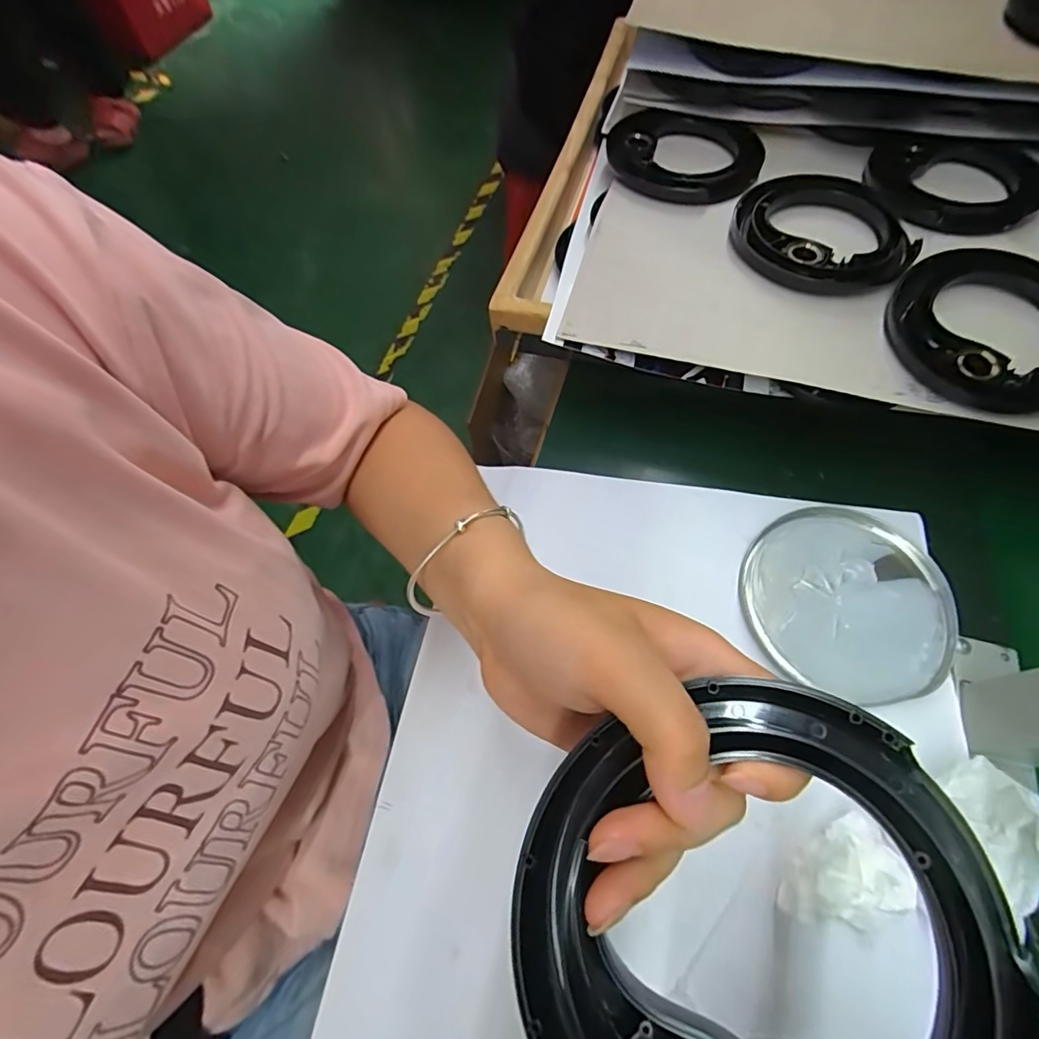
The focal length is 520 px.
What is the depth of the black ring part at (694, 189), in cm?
45.6
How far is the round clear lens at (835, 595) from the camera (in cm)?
34.1
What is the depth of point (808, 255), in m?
0.387
